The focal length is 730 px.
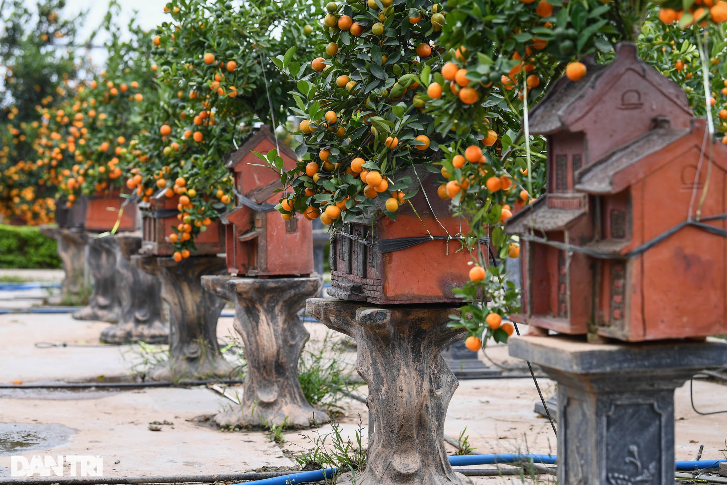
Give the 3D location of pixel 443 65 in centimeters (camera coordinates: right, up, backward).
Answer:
(31, 69, -286)

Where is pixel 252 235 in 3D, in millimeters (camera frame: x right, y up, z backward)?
(-704, 43, -4660)

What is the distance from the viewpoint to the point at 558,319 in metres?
2.22

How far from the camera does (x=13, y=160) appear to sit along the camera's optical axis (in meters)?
15.9

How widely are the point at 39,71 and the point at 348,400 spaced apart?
13089 mm

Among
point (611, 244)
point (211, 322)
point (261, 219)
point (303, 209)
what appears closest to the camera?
point (611, 244)

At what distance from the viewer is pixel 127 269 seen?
8.61m

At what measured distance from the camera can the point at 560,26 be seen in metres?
2.06

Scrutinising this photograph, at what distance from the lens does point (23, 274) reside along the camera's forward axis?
58.2 ft

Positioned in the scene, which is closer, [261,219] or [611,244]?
[611,244]

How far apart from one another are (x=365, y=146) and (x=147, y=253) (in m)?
3.91

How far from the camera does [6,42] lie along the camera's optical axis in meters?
16.3

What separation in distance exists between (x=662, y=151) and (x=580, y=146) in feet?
0.78

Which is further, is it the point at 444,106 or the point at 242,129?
the point at 242,129

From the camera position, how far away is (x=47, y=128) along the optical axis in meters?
10.5

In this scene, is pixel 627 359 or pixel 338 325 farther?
pixel 338 325

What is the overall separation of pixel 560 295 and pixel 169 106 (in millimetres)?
4315

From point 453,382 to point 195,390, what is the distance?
3.23 meters

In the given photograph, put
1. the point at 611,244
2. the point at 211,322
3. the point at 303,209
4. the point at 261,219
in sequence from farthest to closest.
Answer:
the point at 211,322 → the point at 261,219 → the point at 303,209 → the point at 611,244

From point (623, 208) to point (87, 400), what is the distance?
195 inches

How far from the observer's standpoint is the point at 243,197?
4.69 metres

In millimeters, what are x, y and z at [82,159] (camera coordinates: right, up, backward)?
(-3323, 978, -8688)

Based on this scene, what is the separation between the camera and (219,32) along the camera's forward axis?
479 centimetres
